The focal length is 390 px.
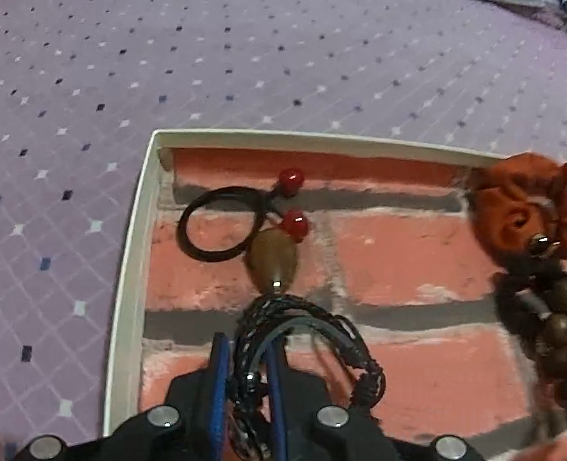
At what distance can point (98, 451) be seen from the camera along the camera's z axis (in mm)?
62

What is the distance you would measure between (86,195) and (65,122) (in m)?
0.090

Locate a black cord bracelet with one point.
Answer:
(307, 351)

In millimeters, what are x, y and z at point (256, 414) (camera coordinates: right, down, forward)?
(-7, 53, 102)

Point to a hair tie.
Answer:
(226,225)

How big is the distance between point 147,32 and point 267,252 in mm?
324

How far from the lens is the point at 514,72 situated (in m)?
0.462

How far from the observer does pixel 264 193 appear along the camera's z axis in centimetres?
22.2

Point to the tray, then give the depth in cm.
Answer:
[129,282], 15.0 cm

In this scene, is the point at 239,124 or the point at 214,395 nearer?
the point at 214,395

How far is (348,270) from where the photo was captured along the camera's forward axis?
0.669 ft

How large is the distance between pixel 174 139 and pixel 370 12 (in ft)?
1.493

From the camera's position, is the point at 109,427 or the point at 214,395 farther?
the point at 109,427

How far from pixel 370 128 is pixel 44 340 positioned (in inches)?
10.43

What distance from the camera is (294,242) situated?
0.668 feet

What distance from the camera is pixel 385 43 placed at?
1.387ft

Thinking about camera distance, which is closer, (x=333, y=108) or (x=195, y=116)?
(x=195, y=116)

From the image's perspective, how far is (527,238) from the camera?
8.10 inches

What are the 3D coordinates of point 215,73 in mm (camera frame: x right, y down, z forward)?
(-57, -137, 315)

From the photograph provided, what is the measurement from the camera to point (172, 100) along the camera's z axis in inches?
11.09
